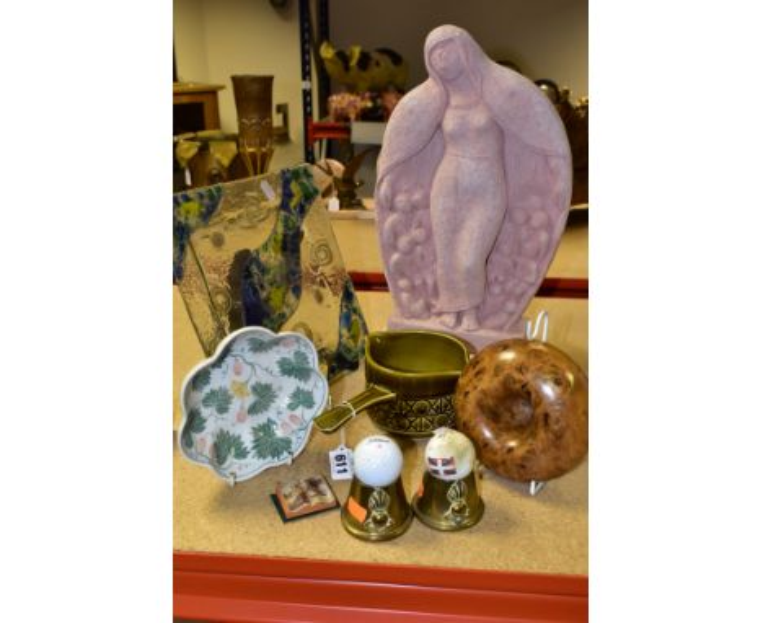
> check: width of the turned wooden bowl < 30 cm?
yes
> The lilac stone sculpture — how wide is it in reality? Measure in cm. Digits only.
22.8
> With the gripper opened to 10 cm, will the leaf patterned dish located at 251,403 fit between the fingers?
no
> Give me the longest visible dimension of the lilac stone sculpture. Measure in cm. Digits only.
36.1
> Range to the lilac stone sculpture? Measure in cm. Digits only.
120.0
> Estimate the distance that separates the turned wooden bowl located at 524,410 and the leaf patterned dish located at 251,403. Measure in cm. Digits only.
29.3
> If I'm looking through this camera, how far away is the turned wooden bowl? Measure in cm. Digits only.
102.3
